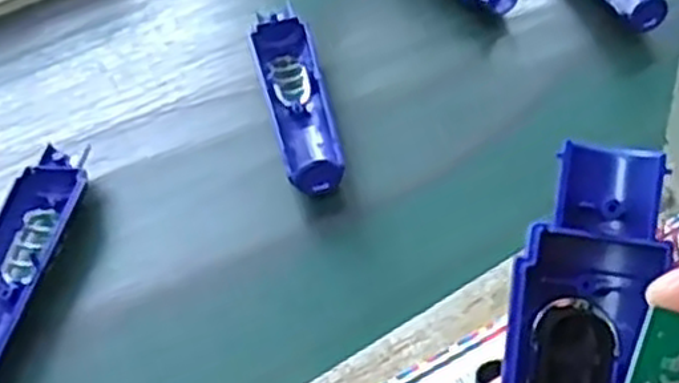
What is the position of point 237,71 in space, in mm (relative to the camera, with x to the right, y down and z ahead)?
(-65, -77, 601)

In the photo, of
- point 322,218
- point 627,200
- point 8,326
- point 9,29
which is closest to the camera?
point 627,200

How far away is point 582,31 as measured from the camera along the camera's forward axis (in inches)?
24.36

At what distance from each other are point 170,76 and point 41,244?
0.158 metres

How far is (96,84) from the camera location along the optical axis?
61.6 cm

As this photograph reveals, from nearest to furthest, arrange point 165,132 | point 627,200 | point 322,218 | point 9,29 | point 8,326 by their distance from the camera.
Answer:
1. point 627,200
2. point 8,326
3. point 322,218
4. point 165,132
5. point 9,29

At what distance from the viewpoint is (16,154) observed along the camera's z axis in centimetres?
57.2

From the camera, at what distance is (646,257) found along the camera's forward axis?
0.218m

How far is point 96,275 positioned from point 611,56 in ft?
1.137

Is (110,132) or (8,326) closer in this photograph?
(8,326)

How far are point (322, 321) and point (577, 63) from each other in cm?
24.3

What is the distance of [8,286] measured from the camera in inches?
18.88

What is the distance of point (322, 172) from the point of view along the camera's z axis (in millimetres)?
507

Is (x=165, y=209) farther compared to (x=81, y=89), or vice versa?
(x=81, y=89)

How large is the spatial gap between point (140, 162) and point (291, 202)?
0.324ft

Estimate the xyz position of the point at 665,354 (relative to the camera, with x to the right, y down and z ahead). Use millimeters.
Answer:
(67, 33, 186)

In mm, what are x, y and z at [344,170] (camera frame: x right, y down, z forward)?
(3, -12, 528)

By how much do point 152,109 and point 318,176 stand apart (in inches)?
5.57

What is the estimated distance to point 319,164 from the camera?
0.507 metres

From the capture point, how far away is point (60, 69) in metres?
0.631

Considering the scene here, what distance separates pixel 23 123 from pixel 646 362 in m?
0.488

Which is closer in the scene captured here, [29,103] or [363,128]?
[363,128]

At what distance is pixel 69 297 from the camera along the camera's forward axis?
0.479 m
